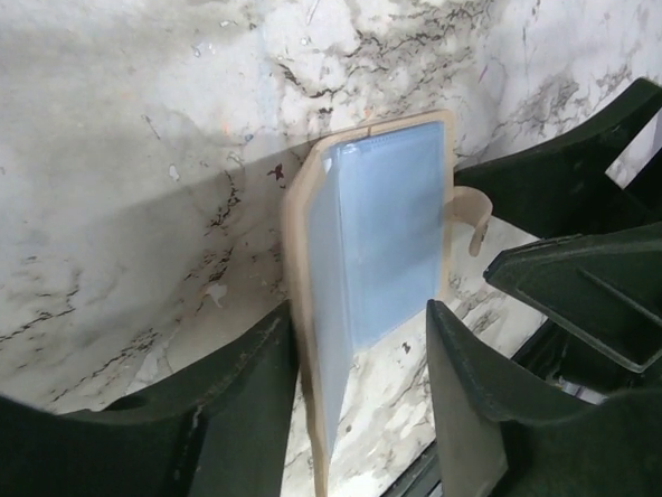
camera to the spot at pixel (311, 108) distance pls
17.9 centimeters.
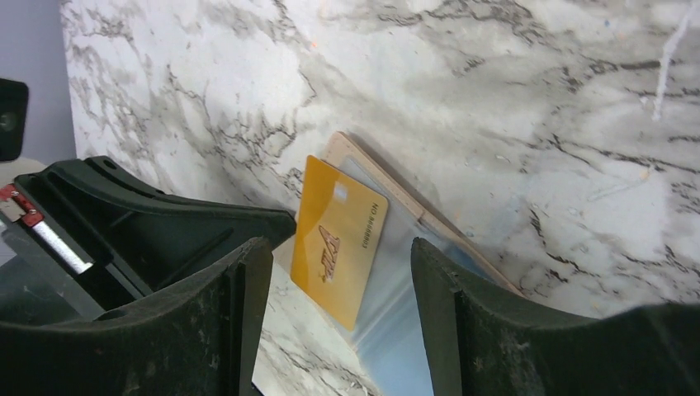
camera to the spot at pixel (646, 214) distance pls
11.2 centimeters.
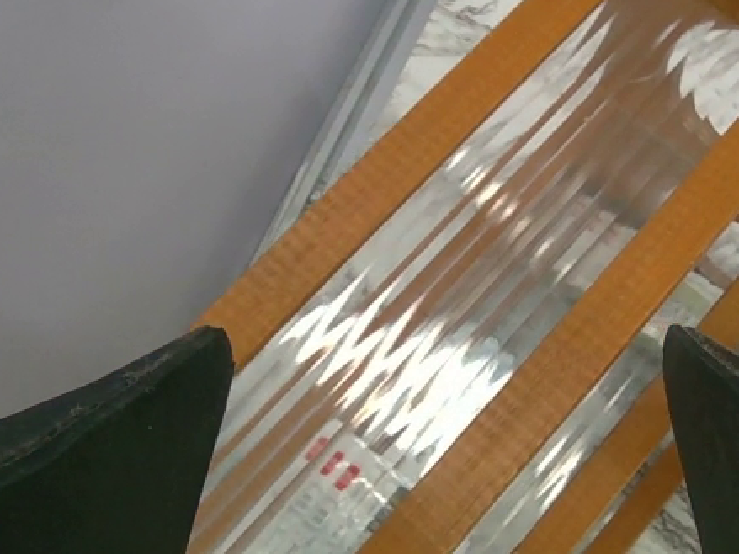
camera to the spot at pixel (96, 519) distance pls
10.3 centimeters.
